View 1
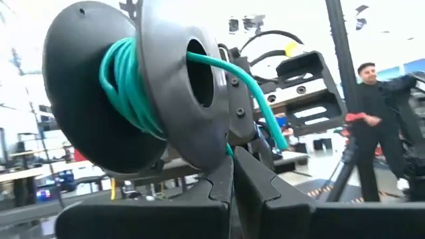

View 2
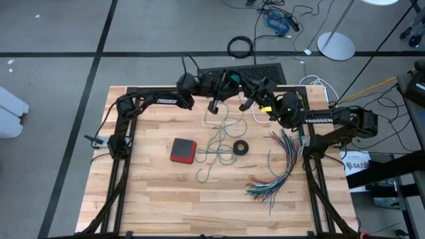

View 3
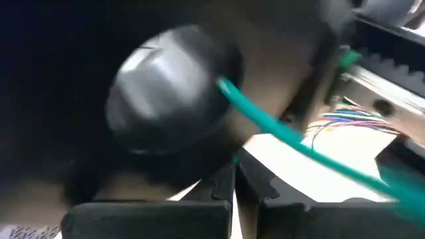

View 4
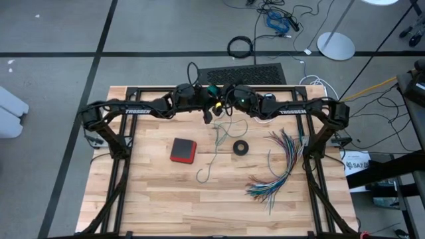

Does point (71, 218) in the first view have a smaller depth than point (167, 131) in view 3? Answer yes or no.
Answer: Yes.
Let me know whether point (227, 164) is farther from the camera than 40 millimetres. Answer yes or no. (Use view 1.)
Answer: Yes.
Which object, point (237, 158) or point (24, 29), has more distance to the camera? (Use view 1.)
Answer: Point (24, 29).
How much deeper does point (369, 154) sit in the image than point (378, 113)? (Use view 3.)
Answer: Approx. 300 millimetres.
